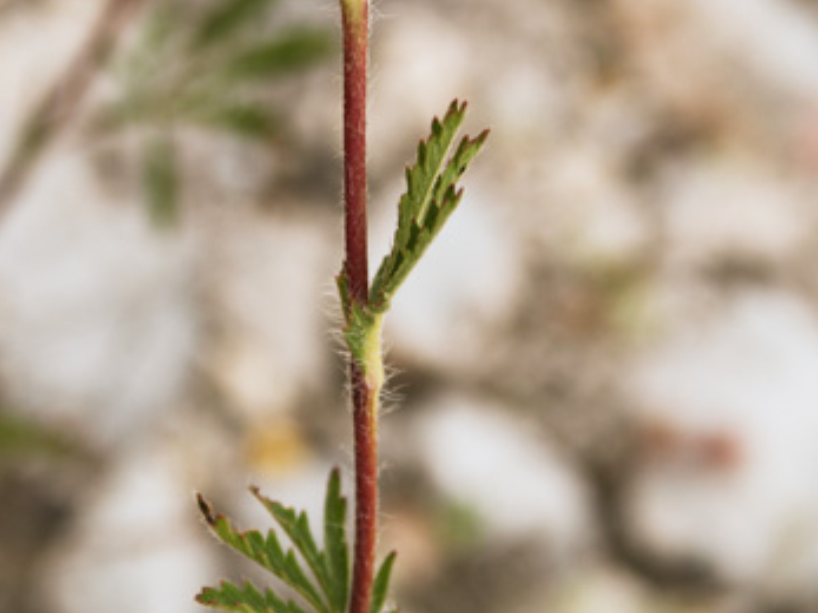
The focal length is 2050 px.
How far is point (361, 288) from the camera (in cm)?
16.6
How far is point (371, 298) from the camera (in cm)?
16.5
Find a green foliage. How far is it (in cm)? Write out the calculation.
Pixel: (413, 225)
Opposite edges: (352, 354), (465, 107)
Size in pixels = √((465 − 352)² + (354 − 107)²) = 272 px
Actual size ≈ 2.2 cm
Depth = focal length × actual size / size in pixels = 2050 × 2.2 / 272 = 16.6 cm
